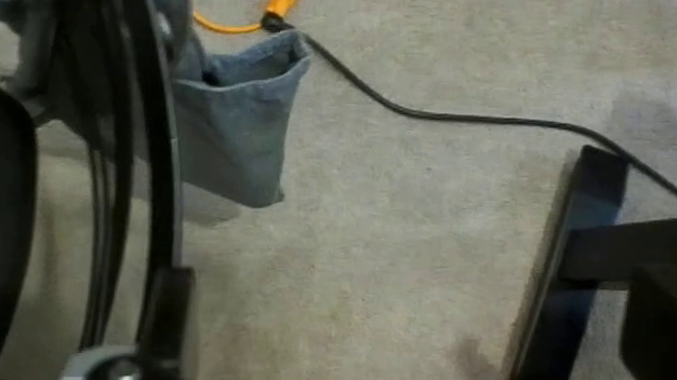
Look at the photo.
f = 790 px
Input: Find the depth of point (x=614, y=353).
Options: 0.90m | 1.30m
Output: 1.30m
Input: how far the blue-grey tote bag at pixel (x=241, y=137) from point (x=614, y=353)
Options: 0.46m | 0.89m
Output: 0.89m
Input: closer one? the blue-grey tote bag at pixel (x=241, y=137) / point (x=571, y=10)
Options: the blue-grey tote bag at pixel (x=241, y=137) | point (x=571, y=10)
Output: the blue-grey tote bag at pixel (x=241, y=137)
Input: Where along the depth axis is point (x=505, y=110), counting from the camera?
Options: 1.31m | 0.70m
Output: 1.31m
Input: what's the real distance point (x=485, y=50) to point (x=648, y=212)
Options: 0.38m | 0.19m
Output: 0.38m
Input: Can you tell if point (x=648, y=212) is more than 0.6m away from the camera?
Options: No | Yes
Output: Yes
